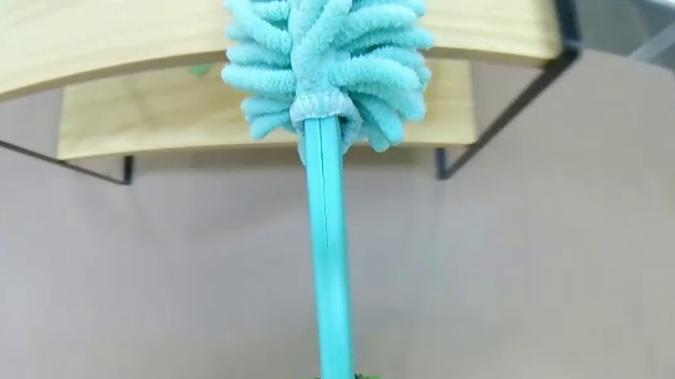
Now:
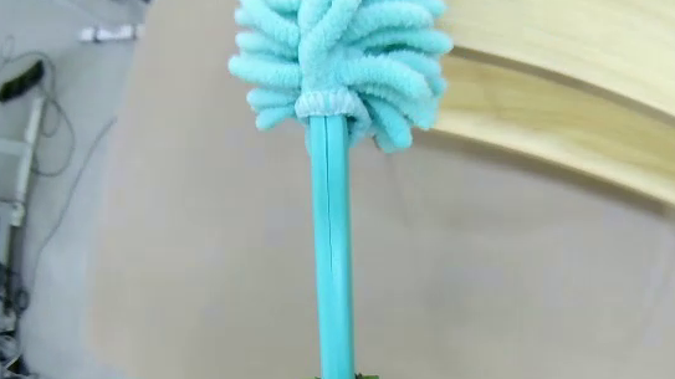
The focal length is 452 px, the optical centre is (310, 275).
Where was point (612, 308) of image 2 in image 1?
[378, 269]
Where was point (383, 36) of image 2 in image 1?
moved
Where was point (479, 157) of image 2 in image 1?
[207, 165]
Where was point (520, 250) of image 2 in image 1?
[263, 239]
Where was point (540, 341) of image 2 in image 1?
[309, 320]
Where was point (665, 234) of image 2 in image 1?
[421, 178]
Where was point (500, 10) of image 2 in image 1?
[3, 61]
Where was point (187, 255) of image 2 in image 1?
[6, 318]
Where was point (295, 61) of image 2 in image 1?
moved
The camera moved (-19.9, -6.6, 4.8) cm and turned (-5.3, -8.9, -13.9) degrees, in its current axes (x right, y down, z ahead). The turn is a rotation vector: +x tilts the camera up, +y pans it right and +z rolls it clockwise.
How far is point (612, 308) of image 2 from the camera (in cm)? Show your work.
Match in image 1: (378, 269)
Lens distortion: too large to triangulate
Estimated depth: about 46.0 cm
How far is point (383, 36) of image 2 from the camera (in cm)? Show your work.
Match in image 1: it moved, so can't triangulate
Estimated depth: about 12.0 cm
